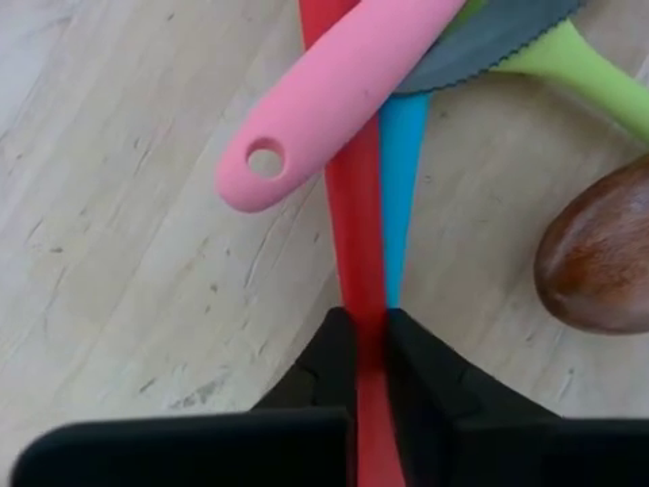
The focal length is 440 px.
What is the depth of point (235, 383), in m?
0.12
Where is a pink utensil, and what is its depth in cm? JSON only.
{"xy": [314, 110], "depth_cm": 7.9}
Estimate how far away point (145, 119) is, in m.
0.12
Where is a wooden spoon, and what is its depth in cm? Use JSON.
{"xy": [646, 250], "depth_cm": 10.1}
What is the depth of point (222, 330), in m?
0.12
